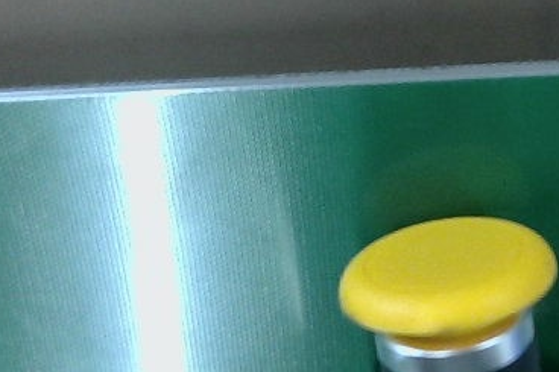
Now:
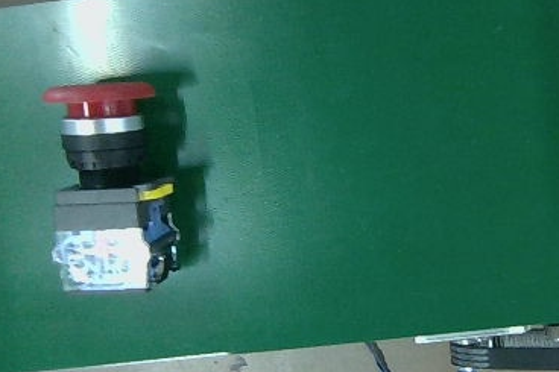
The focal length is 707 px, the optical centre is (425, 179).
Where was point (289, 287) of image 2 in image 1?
out of view
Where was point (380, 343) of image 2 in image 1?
out of view
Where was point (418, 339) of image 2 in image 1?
out of view
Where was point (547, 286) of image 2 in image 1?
out of view
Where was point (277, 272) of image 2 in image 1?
out of view
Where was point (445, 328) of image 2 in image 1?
out of view
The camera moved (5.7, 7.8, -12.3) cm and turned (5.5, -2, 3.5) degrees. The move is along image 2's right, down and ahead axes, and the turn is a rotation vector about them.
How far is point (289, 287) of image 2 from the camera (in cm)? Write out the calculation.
In image 1: out of view, so can't triangulate
Depth ≈ 29.0 cm
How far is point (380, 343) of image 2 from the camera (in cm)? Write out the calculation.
In image 1: out of view, so can't triangulate
Depth ≈ 36.4 cm
